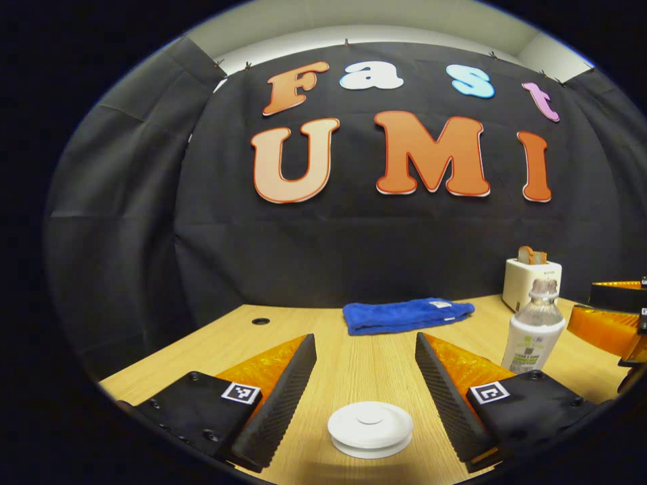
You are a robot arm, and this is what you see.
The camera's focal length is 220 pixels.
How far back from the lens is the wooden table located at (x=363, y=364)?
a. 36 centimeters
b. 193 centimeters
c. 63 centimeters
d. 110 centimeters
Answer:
a
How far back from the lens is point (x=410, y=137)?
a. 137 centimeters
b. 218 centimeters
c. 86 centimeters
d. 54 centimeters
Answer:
d
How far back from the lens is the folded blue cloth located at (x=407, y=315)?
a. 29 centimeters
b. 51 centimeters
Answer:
b
